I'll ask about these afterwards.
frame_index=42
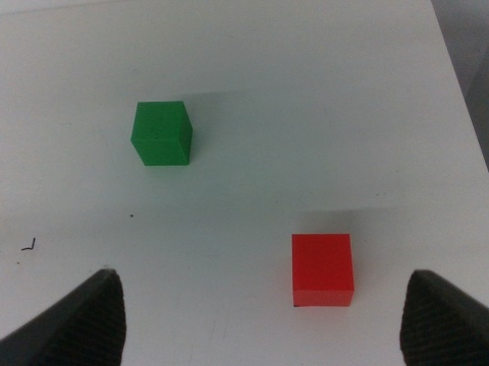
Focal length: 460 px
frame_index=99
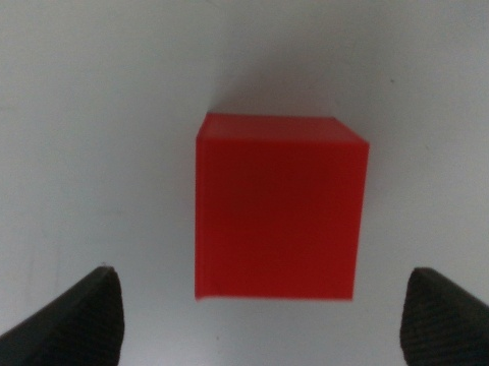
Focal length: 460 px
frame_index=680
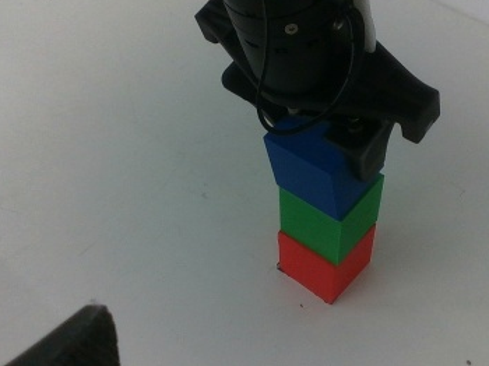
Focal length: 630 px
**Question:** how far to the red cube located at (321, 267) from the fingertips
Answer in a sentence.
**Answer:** The gap from the gripper tips to the red cube located at (321, 267) is around 32.1 centimeters.

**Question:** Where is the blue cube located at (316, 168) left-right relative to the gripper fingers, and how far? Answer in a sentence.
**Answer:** Seen from the wrist camera, the blue cube located at (316, 168) is offset from the fingertips by 1.4 centimeters right.

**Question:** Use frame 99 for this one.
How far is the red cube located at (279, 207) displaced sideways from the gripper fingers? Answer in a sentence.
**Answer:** Measured left/right from the fingertips, the red cube located at (279, 207) sits 0.6 centimeters right.

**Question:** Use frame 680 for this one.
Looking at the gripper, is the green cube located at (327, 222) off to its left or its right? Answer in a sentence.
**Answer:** To grasp the green cube located at (327, 222), the jaws have to slide right.

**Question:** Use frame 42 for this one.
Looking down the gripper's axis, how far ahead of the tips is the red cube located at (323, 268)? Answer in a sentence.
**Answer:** The approach depth from the fingertips to the red cube located at (323, 268) is about 22.6 centimeters.

